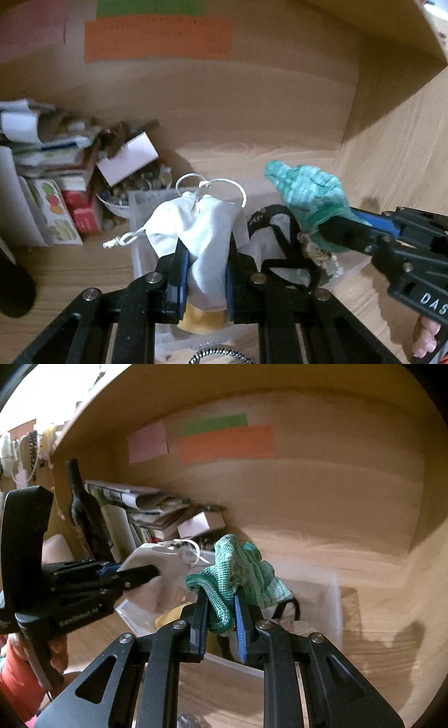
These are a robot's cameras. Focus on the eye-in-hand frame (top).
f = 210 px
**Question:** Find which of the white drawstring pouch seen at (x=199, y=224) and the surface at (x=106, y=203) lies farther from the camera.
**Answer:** the surface at (x=106, y=203)

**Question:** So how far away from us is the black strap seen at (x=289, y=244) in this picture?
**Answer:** about 0.22 meters

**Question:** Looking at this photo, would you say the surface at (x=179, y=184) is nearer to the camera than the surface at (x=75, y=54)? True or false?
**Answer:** false

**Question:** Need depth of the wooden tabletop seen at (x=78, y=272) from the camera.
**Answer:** about 0.19 meters

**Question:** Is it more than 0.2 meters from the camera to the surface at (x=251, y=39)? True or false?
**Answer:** true

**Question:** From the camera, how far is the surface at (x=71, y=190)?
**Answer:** about 0.18 meters

